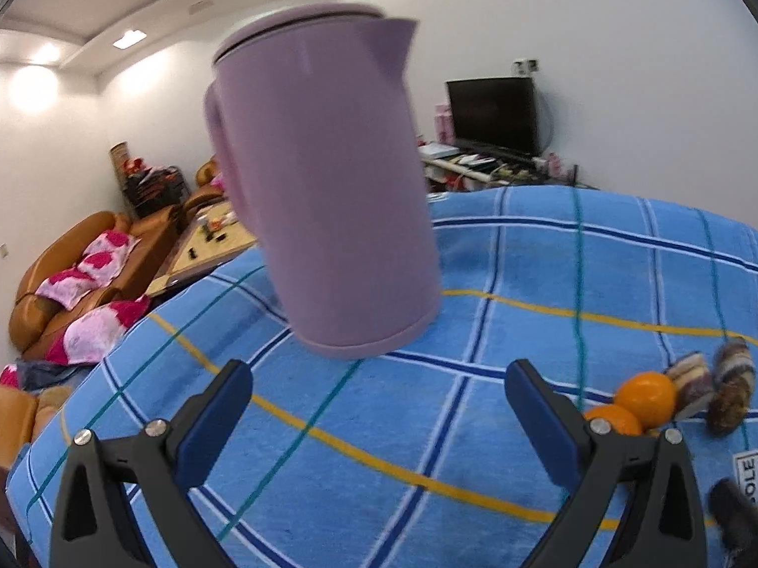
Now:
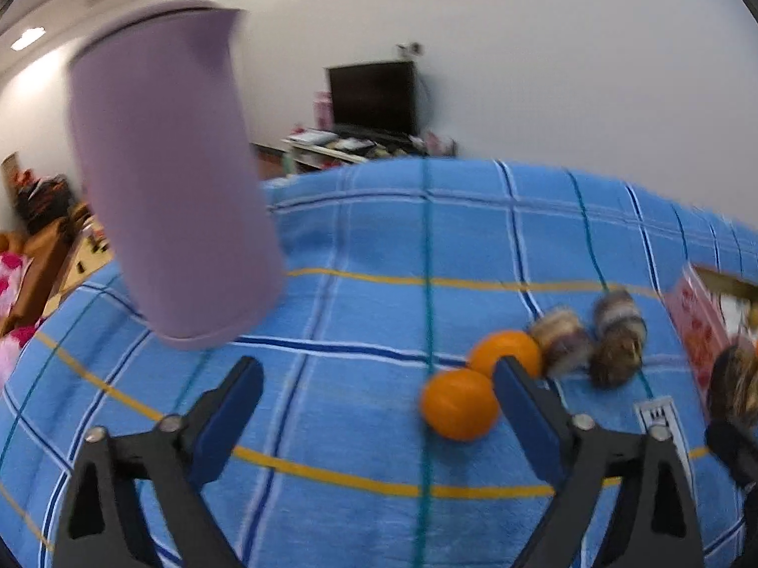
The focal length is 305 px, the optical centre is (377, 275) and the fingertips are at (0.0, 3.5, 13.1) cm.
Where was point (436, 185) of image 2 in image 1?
[584, 217]
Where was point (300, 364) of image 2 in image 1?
[458, 386]
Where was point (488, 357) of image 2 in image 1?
[635, 396]
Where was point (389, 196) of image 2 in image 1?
[541, 223]
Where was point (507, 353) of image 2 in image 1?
[651, 393]
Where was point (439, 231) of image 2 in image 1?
[589, 264]
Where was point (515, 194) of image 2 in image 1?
[656, 233]
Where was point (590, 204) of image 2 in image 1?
[717, 249]
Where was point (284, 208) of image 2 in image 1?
[436, 224]
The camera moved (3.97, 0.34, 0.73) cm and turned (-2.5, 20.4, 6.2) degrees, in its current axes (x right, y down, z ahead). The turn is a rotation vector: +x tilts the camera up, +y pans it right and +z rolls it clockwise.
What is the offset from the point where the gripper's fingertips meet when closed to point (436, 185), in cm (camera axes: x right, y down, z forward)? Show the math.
Match in image 1: (584, 217)
Lens distortion: too large to triangulate
Depth ≈ 26.8 cm
Right of the camera ≈ 5.4 cm
Down from the camera ≈ -8.2 cm
Offset = (right, down, depth) − fingertips = (5.4, -8.2, 26.8) − (0.0, 3.5, 13.1) = (5.4, -11.7, 13.7) cm
Between the fingers? no
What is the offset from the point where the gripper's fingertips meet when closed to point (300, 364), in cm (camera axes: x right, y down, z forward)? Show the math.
Match in image 1: (458, 386)
Lens distortion: too large to triangulate
Depth ≈ 18.0 cm
Right of the camera ≈ -4.8 cm
Down from the camera ≈ 5.5 cm
Offset = (right, down, depth) − fingertips = (-4.8, 5.5, 18.0) − (0.0, 3.5, 13.1) = (-4.8, 2.0, 4.9) cm
Between the fingers? no
